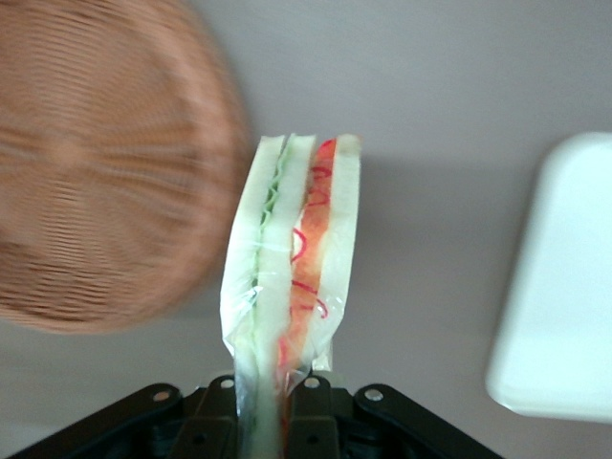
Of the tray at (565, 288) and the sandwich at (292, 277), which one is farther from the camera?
tray
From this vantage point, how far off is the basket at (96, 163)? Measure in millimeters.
306
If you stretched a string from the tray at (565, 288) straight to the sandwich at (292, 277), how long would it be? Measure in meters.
0.305
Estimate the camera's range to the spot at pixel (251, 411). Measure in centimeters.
11.2
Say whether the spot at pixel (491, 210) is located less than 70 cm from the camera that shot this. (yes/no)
Yes.
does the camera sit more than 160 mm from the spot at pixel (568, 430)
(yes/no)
Yes.
